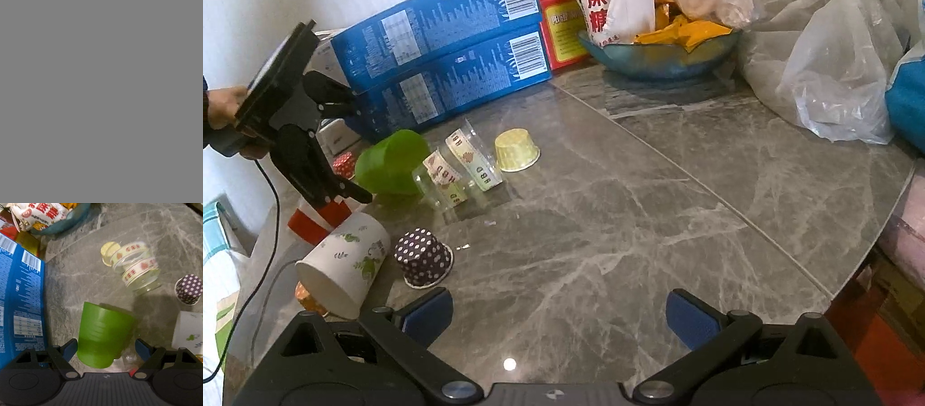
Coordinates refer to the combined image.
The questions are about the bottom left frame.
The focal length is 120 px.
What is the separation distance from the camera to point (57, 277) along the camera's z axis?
27.4cm

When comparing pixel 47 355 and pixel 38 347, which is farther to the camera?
pixel 38 347

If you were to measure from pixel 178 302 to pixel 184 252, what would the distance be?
0.11 m

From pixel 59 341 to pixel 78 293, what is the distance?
109mm

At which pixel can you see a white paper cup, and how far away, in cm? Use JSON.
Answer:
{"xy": [199, 337], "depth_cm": 9.1}

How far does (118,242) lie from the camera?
22.9 cm

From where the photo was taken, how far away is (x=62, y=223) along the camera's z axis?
25.4cm

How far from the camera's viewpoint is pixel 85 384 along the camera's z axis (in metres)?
0.05

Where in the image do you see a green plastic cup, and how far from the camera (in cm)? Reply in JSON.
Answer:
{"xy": [104, 335], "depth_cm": 13.0}

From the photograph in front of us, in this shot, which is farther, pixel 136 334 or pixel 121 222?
pixel 121 222

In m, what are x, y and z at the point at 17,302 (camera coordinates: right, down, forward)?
(-0.172, -0.007, 0.192)

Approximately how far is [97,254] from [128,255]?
0.12 metres

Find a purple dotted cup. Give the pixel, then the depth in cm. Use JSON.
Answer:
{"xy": [188, 289], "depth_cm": 13.0}

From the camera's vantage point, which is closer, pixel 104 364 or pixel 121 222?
pixel 104 364

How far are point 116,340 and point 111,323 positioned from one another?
0.02 meters

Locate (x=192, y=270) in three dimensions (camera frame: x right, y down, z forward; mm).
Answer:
(162, -65, 157)

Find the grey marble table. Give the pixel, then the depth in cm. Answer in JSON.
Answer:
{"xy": [175, 242], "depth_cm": 17.9}

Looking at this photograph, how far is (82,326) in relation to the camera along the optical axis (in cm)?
14.3

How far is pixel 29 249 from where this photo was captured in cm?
28.9

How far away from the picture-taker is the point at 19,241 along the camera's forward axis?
0.811ft

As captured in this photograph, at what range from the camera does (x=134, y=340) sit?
17.3 centimetres
